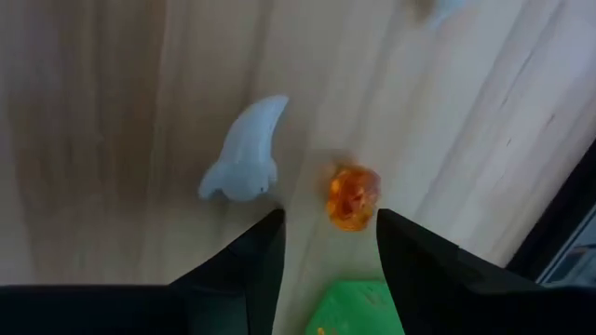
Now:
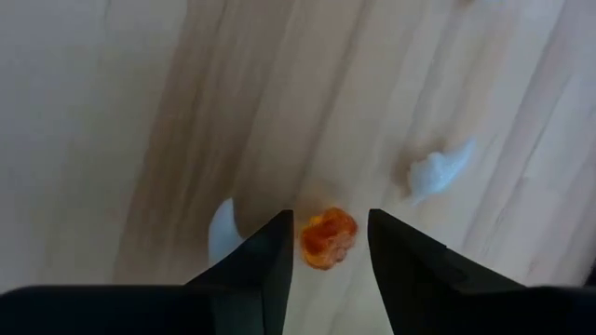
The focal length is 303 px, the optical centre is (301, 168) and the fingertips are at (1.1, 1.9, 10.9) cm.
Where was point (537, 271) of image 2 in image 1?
[554, 126]
